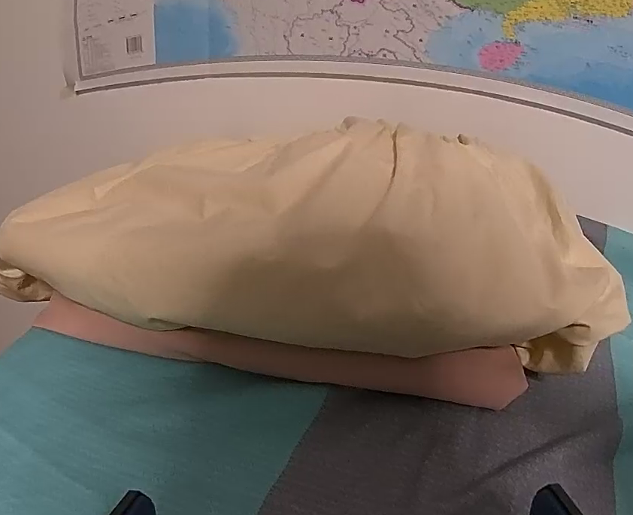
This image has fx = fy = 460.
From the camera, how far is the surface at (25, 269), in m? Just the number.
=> 0.282
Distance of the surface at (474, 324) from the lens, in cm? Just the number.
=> 19.5
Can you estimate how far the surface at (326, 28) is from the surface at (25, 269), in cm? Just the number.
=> 31.1
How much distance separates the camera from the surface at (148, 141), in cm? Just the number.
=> 50.5
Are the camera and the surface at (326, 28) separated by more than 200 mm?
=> yes
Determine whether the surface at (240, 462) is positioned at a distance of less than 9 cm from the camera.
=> no
